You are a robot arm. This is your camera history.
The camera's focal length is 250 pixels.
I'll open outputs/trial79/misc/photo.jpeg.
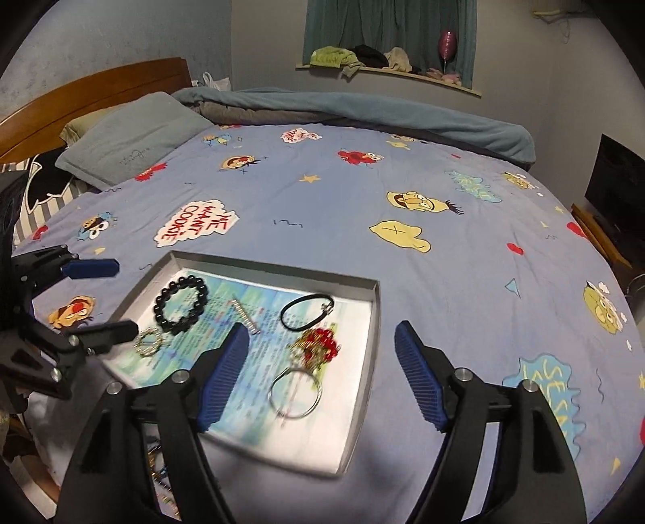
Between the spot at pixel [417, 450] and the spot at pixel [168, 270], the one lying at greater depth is the spot at pixel [168, 270].
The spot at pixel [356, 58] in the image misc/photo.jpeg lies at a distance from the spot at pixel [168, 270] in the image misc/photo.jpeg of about 216.6 centimeters.
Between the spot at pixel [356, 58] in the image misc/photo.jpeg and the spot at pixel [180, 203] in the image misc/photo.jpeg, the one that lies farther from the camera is the spot at pixel [356, 58] in the image misc/photo.jpeg.
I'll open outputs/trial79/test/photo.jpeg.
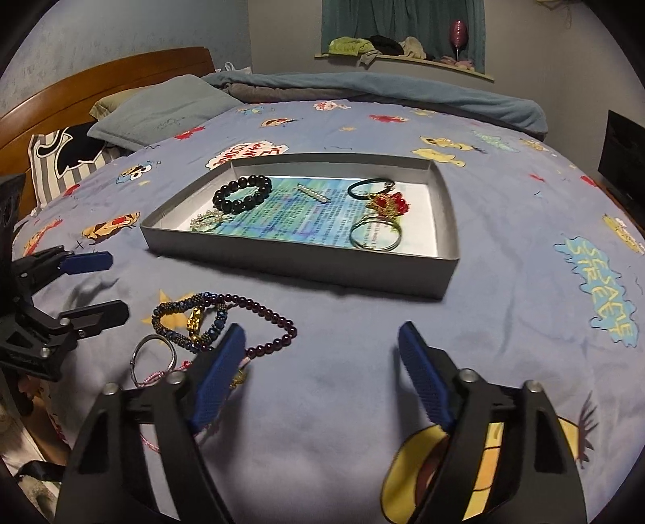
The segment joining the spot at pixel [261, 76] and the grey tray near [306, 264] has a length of 135.1 centimeters.
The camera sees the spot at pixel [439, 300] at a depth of 15.1 centimeters.
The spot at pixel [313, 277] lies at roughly 17.4 centimeters from the camera.
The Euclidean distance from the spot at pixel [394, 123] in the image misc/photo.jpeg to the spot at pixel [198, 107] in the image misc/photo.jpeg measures 98.9 centimeters.
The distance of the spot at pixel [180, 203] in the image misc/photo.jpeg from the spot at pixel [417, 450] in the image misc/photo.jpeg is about 57.8 centimeters.
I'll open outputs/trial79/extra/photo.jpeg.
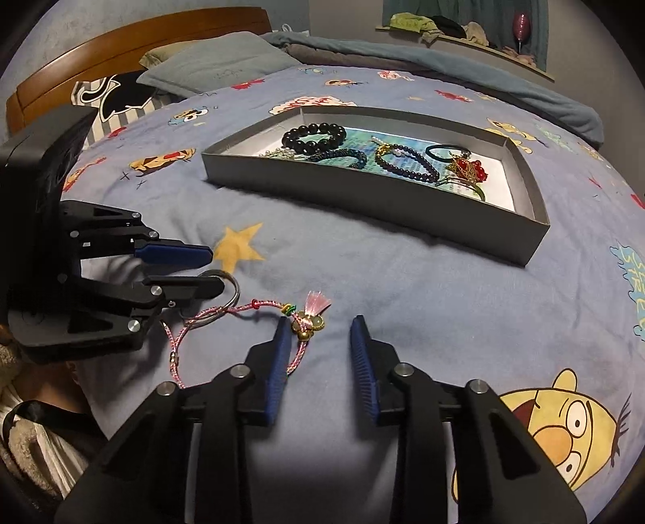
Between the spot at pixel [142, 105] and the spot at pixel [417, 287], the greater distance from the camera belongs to the spot at pixel [142, 105].
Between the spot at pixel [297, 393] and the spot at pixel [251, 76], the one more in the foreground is the spot at pixel [297, 393].
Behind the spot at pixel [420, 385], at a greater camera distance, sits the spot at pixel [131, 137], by 38.3 centimeters.
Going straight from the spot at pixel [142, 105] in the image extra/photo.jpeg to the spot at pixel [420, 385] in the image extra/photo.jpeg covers 109.2 centimeters.
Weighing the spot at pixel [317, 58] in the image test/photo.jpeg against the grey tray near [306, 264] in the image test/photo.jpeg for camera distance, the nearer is the grey tray near [306, 264] in the image test/photo.jpeg.
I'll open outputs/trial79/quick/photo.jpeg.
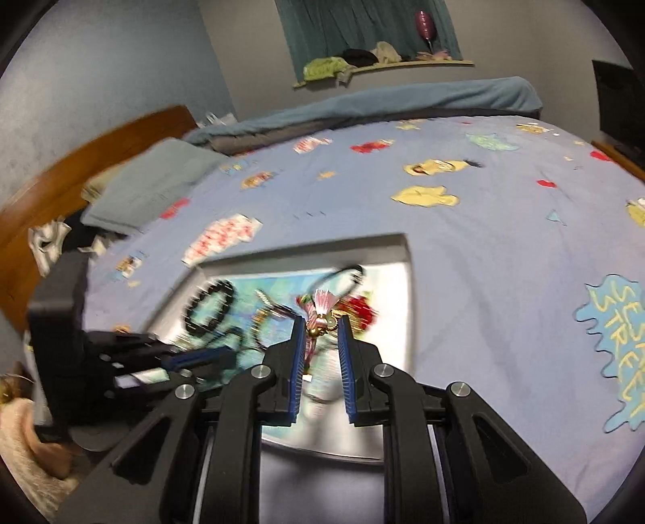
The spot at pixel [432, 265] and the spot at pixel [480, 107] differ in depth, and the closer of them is the spot at pixel [432, 265].
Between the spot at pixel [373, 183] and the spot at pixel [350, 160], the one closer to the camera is the spot at pixel [373, 183].
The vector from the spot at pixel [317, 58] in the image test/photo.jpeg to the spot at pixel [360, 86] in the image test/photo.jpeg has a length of 132.2 centimeters.
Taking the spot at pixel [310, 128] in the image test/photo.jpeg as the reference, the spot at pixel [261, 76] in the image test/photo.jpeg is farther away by 45.2 centimeters.
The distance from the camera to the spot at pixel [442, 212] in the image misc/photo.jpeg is 43.5 centimeters.
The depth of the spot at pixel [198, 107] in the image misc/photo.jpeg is 99.7 centimeters.
